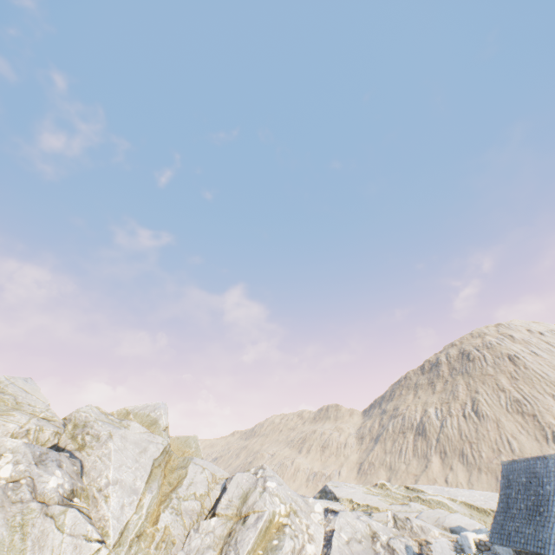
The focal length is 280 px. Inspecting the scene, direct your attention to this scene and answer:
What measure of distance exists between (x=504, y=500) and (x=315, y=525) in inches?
403

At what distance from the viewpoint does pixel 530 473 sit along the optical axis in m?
13.1

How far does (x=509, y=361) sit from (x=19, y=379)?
9862cm

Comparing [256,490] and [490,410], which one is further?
[490,410]

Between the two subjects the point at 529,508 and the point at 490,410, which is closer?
the point at 529,508

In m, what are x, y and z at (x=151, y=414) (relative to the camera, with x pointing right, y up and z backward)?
(-10.27, -11.12, -22.59)

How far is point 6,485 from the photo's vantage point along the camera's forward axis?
527 inches

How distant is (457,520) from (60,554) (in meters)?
25.3

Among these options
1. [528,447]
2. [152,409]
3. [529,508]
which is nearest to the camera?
[529,508]

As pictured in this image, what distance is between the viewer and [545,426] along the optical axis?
53000 mm

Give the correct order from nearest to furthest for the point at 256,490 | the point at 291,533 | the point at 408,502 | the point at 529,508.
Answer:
the point at 529,508
the point at 291,533
the point at 256,490
the point at 408,502

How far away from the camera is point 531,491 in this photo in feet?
41.5

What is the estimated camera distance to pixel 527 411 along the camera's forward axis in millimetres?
58031

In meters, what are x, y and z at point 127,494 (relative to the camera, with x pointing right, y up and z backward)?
(-8.59, -12.48, -15.94)

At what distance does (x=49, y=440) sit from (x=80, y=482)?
4140mm

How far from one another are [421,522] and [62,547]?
2164 cm

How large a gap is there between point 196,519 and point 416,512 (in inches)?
755

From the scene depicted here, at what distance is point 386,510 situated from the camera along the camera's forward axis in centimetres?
2466

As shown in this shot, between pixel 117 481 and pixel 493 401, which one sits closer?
pixel 117 481

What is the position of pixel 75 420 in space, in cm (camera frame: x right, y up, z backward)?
(-1419, -1004, -1953)

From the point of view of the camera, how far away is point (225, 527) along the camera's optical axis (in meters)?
16.3

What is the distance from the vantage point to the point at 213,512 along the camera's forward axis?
56.8 feet

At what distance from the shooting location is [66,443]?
18078 millimetres
